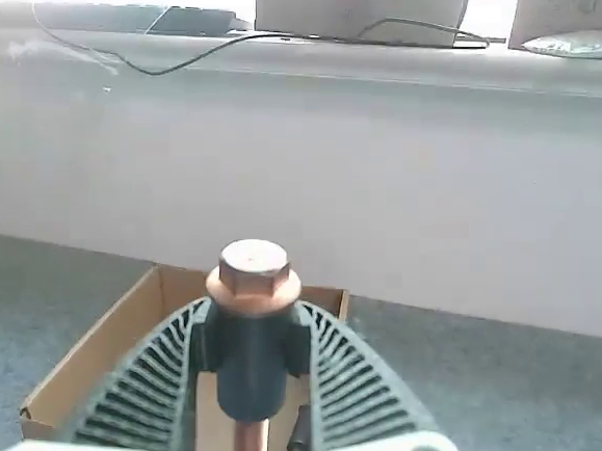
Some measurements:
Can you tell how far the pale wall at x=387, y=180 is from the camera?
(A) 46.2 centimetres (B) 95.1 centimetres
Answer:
A
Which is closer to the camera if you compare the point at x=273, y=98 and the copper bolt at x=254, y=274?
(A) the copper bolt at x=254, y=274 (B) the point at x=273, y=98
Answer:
A
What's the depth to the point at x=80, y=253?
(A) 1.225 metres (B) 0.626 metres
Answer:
B
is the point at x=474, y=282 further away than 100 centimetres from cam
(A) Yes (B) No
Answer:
B
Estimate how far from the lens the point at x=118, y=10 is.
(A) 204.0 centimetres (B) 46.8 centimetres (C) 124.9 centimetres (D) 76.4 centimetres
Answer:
B
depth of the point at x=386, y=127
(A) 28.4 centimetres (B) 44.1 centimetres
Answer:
B
